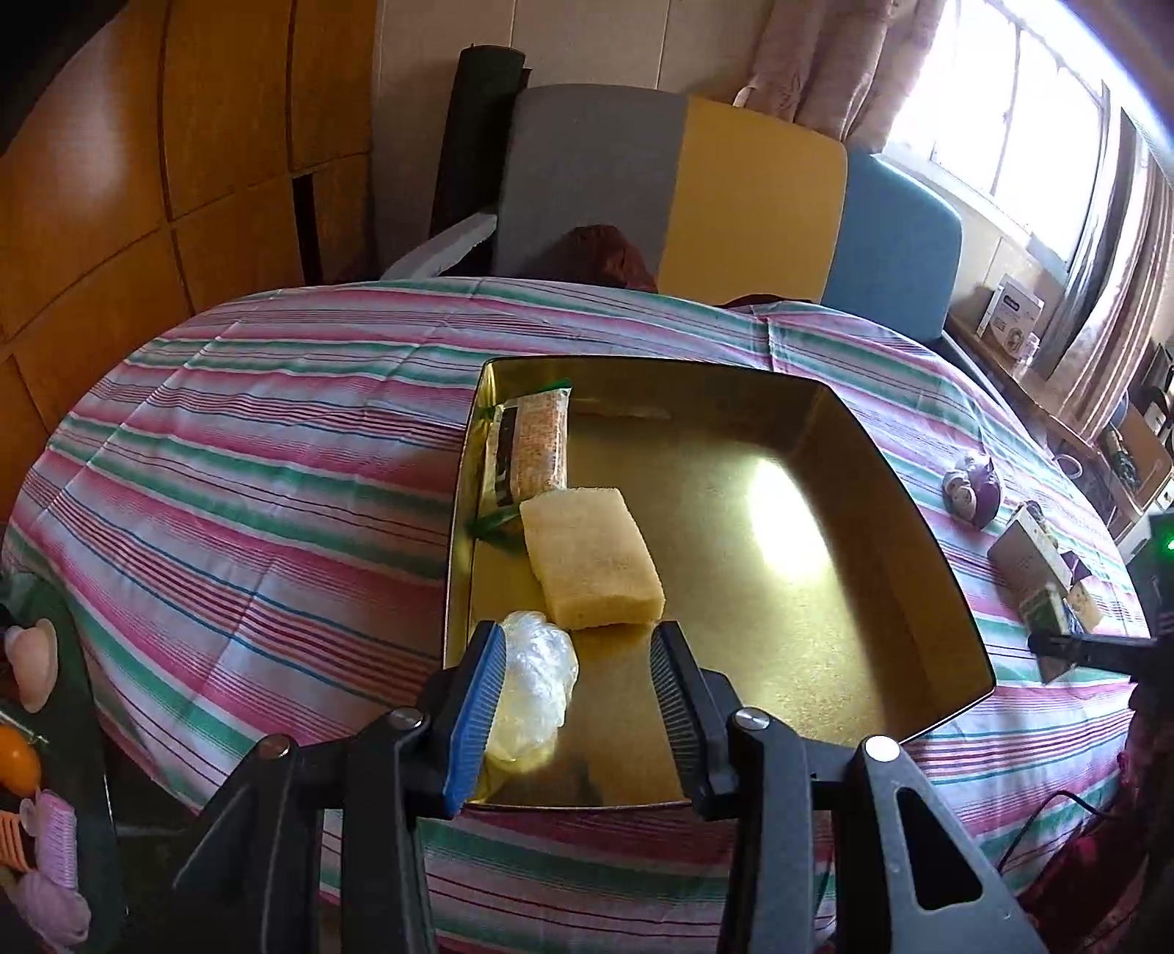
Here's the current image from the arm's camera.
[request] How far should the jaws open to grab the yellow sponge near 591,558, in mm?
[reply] 57
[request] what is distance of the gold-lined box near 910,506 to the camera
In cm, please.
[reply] 23.5
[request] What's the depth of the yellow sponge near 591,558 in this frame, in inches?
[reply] 8.4
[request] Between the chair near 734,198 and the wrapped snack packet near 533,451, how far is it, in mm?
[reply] 876
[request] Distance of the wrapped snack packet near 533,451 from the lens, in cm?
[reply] 26.2
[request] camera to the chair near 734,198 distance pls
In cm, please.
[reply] 74.9
